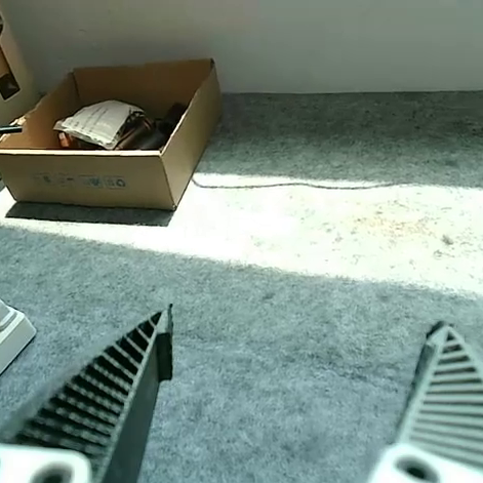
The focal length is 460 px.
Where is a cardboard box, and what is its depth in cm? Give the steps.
Position in the image: (40, 171)
Opposite edges: (10, 134), (209, 134)
Span in pixels = 209 − 10 = 199 px
Real span ≈ 16.4 cm
Depth = focal length × real span / span in pixels = 460 × 16.4 / 199 = 37.9 cm
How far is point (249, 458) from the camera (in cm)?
20.6
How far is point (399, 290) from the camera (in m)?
0.256
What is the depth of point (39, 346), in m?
0.275
